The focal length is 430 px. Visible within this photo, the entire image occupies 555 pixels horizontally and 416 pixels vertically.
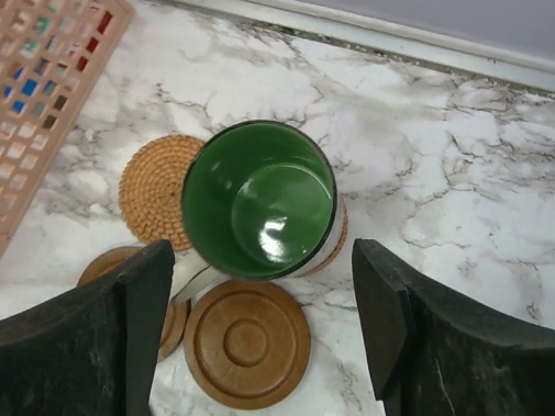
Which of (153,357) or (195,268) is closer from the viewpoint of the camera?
(153,357)

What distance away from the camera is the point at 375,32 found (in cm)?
39.0

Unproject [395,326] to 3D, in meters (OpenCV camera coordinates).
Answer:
(0.027, 0.027, 0.098)

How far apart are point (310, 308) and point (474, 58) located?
26.4cm

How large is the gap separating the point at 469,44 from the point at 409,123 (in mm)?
90

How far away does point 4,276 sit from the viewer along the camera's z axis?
0.421 meters

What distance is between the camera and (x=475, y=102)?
0.369 meters

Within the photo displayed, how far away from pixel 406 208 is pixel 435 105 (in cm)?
9.4

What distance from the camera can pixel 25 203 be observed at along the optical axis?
0.417 meters

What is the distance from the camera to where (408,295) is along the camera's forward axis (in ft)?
0.304

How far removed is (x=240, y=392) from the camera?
1.217 feet

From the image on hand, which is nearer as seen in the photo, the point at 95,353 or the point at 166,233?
the point at 95,353

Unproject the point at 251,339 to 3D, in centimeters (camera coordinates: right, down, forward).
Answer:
(-2.2, 11.3, 37.4)

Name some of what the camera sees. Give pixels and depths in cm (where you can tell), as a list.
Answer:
- mostly hidden coaster (341, 246)
- green mug (258, 202): 37.8 cm

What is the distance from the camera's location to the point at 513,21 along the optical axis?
1.104ft

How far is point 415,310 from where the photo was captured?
3.44 inches

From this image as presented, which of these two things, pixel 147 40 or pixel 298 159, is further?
pixel 147 40

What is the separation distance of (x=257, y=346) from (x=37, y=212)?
0.249 meters
